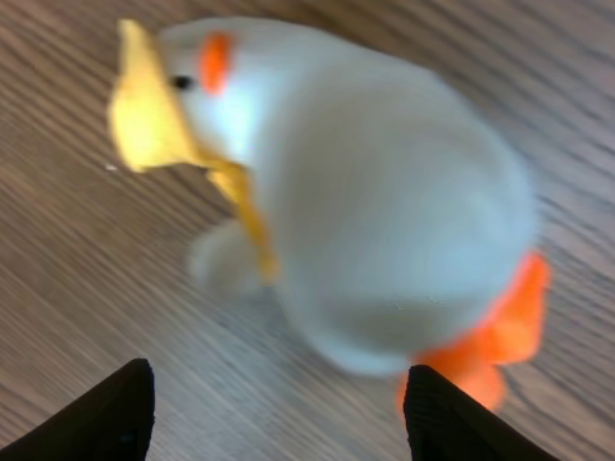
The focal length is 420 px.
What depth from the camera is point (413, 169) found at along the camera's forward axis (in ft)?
0.331

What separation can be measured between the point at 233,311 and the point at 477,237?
11.1cm

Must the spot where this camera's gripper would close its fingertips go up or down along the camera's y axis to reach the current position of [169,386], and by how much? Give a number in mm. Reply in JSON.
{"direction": "down", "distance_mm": 39}

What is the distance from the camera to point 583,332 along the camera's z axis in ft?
0.516

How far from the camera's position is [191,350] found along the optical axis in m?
0.184

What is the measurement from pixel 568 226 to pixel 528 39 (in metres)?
0.065

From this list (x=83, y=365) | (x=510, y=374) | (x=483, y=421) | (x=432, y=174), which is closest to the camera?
(x=483, y=421)

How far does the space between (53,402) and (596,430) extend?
0.798 feet

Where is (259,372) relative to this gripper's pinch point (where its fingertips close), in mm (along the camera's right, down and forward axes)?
(-14, 28, 86)

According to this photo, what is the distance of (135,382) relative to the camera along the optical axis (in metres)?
0.081

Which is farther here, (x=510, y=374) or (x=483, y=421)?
(x=510, y=374)

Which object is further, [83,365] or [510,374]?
[83,365]

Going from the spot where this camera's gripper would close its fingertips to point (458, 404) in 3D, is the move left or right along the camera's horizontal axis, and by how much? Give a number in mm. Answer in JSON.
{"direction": "right", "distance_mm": 33}

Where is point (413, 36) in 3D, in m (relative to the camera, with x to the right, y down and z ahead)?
(0.037, -0.068, 0.147)

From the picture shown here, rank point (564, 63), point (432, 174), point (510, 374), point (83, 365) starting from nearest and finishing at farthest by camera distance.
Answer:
point (432, 174) < point (564, 63) < point (510, 374) < point (83, 365)

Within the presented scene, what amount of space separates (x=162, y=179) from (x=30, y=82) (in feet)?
0.240

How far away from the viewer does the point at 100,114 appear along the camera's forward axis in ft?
0.557

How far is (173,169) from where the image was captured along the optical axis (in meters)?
0.169

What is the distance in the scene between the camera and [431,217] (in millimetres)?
100

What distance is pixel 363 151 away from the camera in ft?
0.339

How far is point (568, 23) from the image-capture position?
14.0cm

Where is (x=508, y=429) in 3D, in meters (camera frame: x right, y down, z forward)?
(0.031, 0.031, 0.066)

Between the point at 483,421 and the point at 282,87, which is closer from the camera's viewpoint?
the point at 483,421

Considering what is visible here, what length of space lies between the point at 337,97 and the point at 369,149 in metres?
0.017

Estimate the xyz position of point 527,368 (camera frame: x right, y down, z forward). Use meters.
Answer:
(0.084, 0.053, 0.163)

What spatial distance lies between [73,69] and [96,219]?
2.51 inches

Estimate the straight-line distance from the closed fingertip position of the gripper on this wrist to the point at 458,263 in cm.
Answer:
5.0
